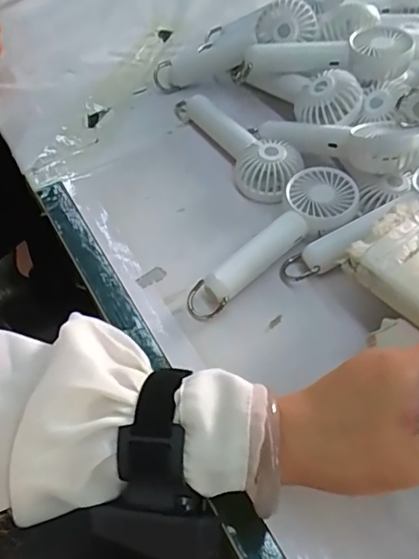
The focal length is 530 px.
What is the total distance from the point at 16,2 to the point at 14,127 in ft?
0.881

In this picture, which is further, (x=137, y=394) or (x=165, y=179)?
(x=165, y=179)

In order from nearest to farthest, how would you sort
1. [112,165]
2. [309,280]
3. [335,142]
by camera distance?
1. [309,280]
2. [335,142]
3. [112,165]

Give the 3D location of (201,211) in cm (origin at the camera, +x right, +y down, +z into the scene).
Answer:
(-0.7, -5.8, 45.8)

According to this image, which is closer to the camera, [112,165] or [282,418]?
[282,418]

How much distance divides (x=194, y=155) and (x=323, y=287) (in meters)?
0.187

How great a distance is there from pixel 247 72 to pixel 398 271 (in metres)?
0.269

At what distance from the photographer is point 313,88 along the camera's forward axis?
48.4 centimetres

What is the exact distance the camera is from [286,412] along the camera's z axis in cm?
27.4

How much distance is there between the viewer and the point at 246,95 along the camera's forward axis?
55.4 cm

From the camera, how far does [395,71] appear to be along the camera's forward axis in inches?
19.65

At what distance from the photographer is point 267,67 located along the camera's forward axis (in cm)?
51.7

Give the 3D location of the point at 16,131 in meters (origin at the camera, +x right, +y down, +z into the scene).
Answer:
(-0.190, -0.145, 0.525)

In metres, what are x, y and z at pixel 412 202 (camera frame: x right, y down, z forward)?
(0.145, -0.055, 0.390)

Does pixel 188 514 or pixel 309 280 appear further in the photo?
pixel 309 280

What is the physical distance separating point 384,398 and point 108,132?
15.31 inches

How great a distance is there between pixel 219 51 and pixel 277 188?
19.8 cm

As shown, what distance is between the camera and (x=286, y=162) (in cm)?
45.7

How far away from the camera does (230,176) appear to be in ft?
1.574

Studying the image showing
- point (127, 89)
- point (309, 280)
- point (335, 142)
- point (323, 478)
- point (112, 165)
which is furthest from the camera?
point (127, 89)

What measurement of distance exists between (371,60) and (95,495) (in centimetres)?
43.7

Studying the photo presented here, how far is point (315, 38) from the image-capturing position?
1.711ft

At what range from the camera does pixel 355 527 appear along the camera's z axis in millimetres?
300
